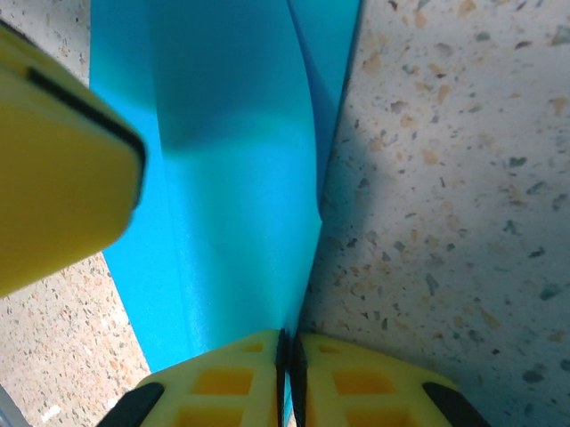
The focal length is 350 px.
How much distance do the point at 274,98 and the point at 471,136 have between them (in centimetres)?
4.2

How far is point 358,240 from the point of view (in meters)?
0.078

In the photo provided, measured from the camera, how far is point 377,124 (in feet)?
0.236

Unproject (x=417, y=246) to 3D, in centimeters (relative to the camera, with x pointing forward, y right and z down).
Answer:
(7.2, 2.7, 0.6)

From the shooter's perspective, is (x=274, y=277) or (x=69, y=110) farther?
(x=274, y=277)

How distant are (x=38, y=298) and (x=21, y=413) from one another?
103mm

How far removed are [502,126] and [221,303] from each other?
0.081m

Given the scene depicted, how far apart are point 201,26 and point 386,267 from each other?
0.074m

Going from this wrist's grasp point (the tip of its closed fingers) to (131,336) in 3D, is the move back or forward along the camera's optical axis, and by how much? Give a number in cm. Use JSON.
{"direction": "forward", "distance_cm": 4.3}

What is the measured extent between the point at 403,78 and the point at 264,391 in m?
0.064

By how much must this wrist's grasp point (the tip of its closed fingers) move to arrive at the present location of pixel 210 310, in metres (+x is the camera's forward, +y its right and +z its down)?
(0.011, -0.024, -0.007)

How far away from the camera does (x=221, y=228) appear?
95mm

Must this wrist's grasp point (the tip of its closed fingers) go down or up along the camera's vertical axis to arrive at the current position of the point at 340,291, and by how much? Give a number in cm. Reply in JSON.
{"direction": "up", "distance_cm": 1.7}

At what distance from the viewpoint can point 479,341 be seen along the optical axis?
68 millimetres

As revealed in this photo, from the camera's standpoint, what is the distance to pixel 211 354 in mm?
75

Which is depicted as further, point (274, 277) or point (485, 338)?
point (274, 277)

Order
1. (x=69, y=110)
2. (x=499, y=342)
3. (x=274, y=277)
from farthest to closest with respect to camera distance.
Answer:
(x=274, y=277)
(x=499, y=342)
(x=69, y=110)

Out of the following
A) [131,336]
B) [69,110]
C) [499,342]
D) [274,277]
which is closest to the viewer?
[69,110]

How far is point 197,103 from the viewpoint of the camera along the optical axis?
0.302 feet

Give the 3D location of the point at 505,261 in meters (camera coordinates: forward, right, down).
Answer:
(0.063, 0.040, 0.008)

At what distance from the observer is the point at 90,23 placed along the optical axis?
0.116 m

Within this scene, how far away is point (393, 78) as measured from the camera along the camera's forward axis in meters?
0.069

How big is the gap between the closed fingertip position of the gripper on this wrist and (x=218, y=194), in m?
0.045

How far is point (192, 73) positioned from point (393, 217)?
0.207 ft

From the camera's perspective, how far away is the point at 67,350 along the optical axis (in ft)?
0.557

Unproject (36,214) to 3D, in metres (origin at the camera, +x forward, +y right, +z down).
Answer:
(0.041, -0.029, 0.000)
